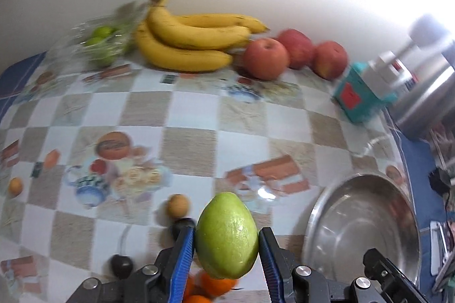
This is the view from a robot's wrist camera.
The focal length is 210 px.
### Let me know whether the green guava at pixel [226, 240] exceeds 8 centimeters in width. Answer yes or no.
no

### I'd like to know which is nearer the camera: the bowl at pixel [364, 233] or the small brown fruit at pixel [178, 205].
the small brown fruit

### Which is the more distant of the green guava at pixel [226, 240] and the teal box at pixel [357, 97]?
the teal box

### What depth does the camera see the checkered tablecloth at pixel [187, 143] at? Roughly is fine.
about 24 centimeters

